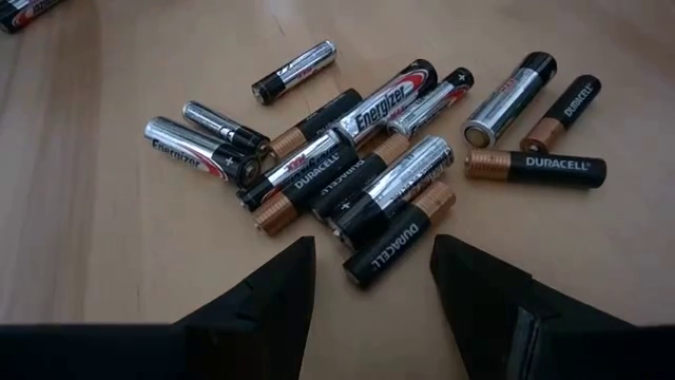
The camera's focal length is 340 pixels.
**Question:** Set the gripper width for the battery @ (486,126): how wide is it?
**Answer:** 1.2 cm.

**Question:** How far is the battery @ (486,126) from where the picture was taken?
Options: 11.8 cm | 7.7 cm | 5.0 cm
**Answer:** 11.8 cm

